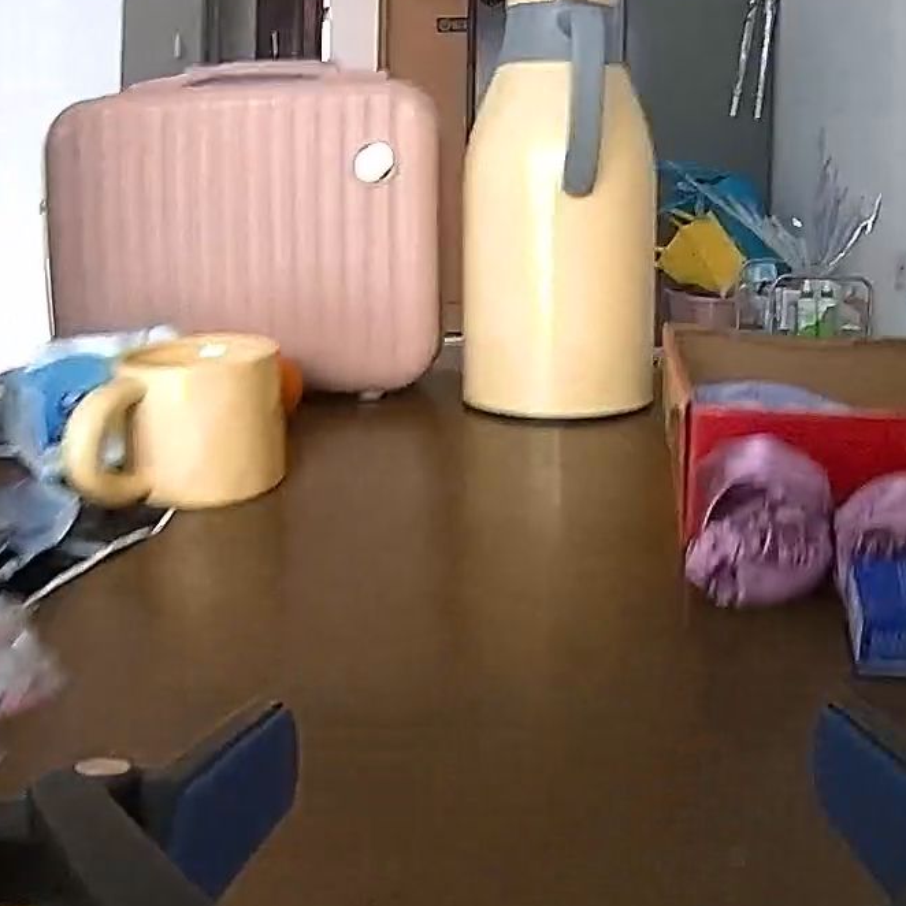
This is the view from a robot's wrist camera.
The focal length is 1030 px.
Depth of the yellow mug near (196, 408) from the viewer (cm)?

Roughly 51.4 cm.

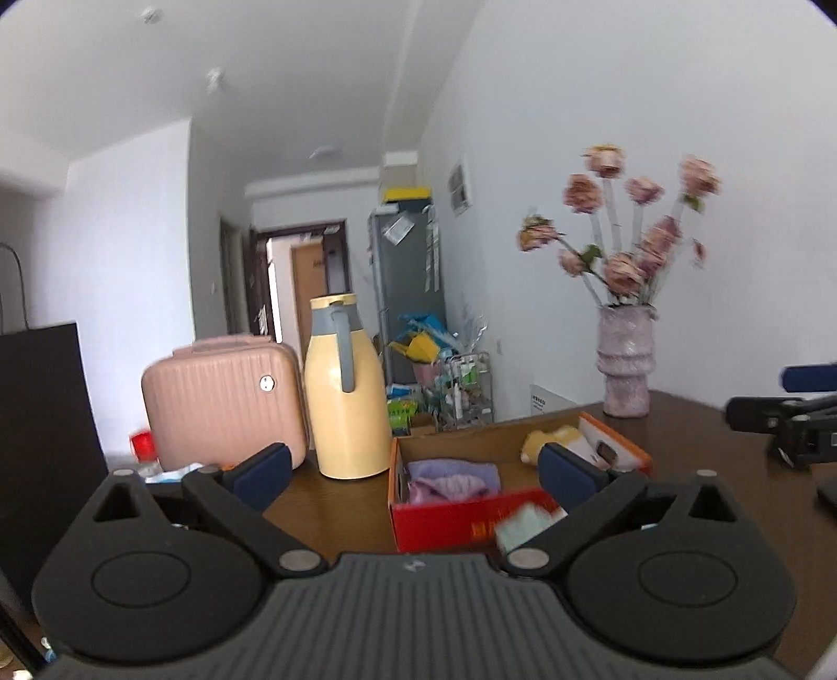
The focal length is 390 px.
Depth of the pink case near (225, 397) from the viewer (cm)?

Roughly 62.3 cm.

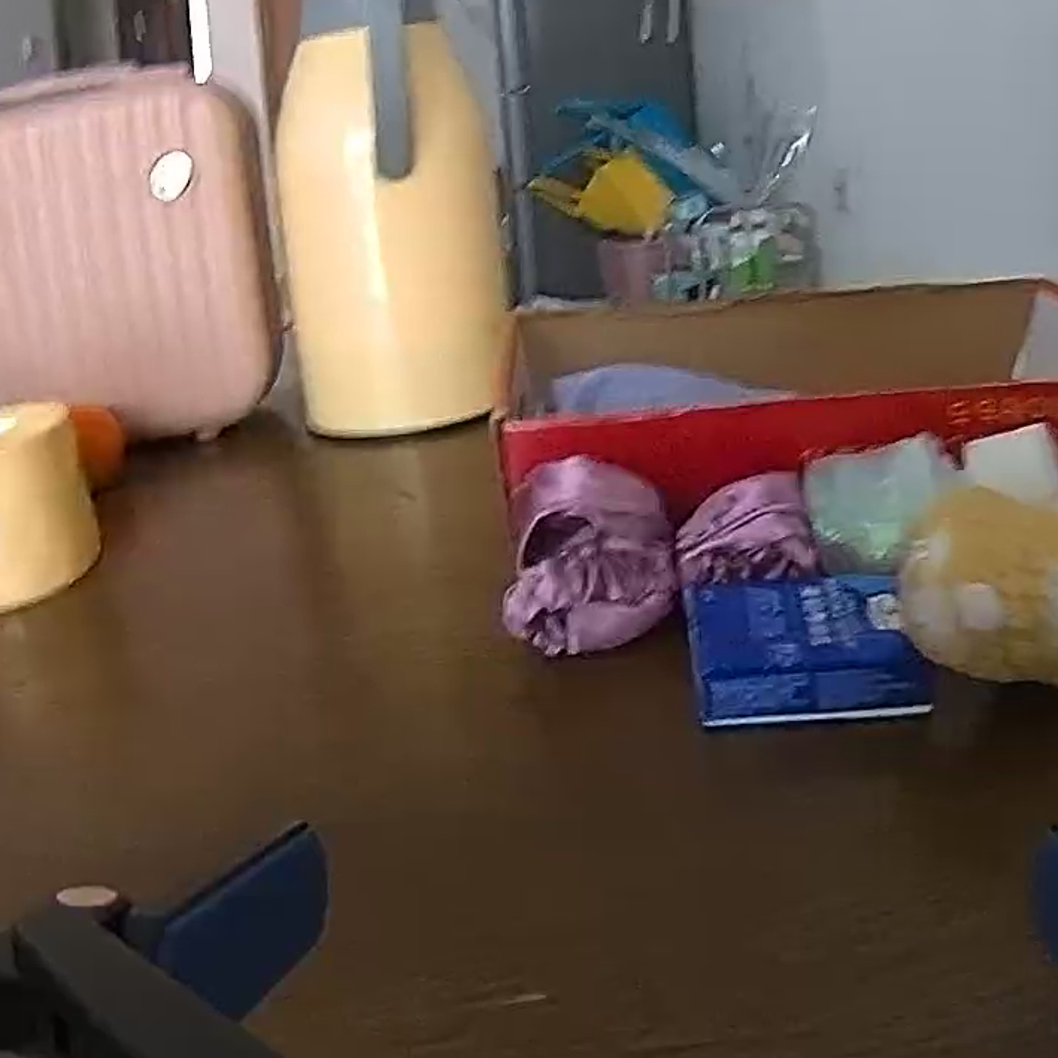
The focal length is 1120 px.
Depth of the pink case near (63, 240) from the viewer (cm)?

Roughly 60.2 cm.

